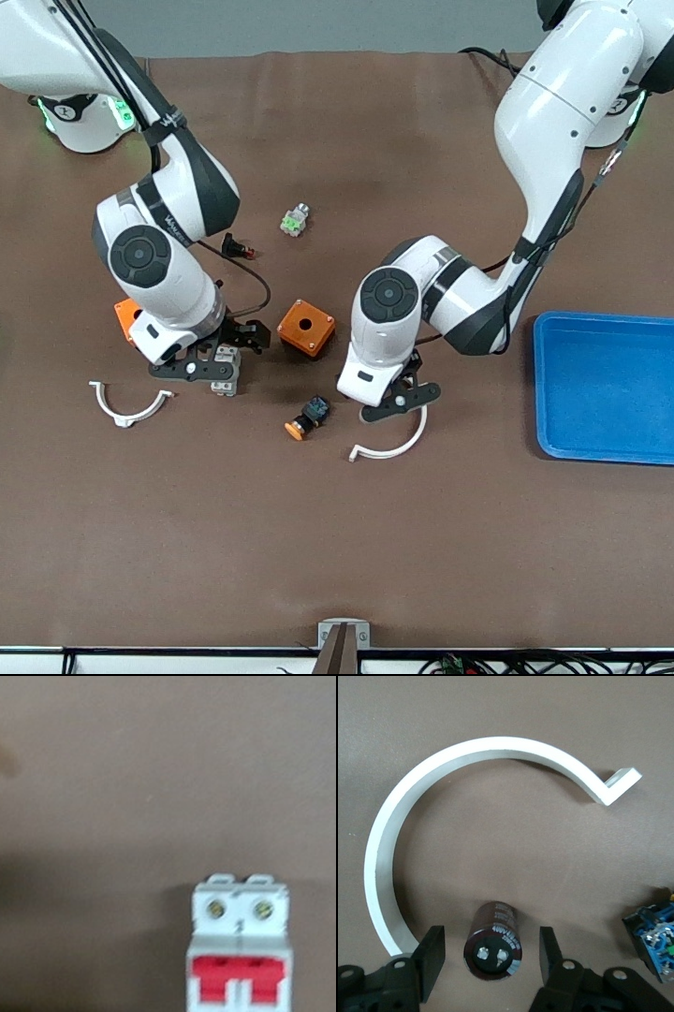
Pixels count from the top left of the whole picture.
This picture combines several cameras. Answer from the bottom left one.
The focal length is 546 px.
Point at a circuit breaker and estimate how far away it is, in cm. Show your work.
Position in the image: (239, 980)
Edge pixels: (185, 976), (291, 979)
Size in the image = sqrt((291 - 185)**2 + (979 - 976)**2) = 106 px
Real size ~ 3.6 cm
Distance from the camera = focal length * real size / size in the image = 546 * 3.6 / 106 = 18.5 cm
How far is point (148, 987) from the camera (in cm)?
26.1
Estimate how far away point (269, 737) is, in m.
0.237
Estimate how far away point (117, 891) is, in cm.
25.5
